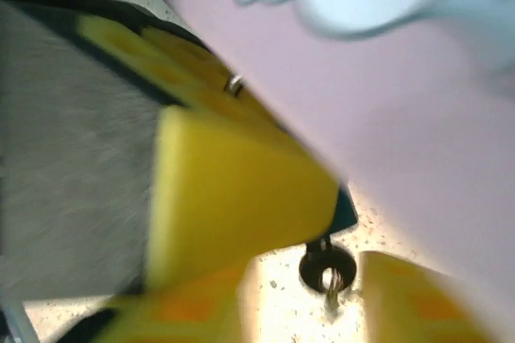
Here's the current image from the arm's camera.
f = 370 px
Input: To point my fingers straight at the bigger yellow block @ (x=227, y=184), up or down in my image?
Output: Needs to go up.
Input: Please report the distance between the fingertips and the padlock @ (x=324, y=265). Use centimeters.
Output: The fingertips are 0.7 cm from the padlock @ (x=324, y=265).
Input: Work out how far the bigger yellow block @ (x=227, y=184) is from the camera's viewpoint. Use centimeters.
Output: Roughly 6.6 cm from the viewpoint.
Input: What lateral correction lines the TCP up with the bigger yellow block @ (x=227, y=184), in centimeters?
Output: For the bigger yellow block @ (x=227, y=184): 1.5 cm to the left.
